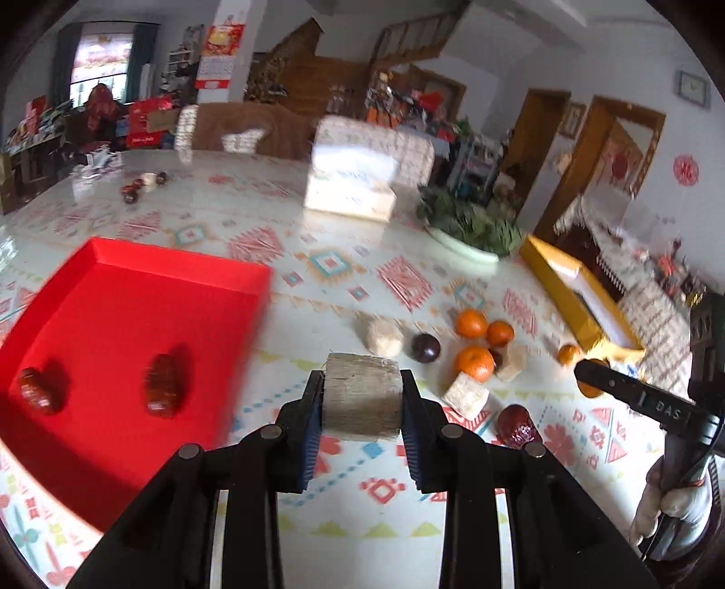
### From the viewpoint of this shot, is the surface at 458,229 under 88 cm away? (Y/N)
Y

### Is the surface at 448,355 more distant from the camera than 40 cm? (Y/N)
N

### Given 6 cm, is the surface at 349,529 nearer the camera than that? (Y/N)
N

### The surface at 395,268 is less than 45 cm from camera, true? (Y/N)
Y

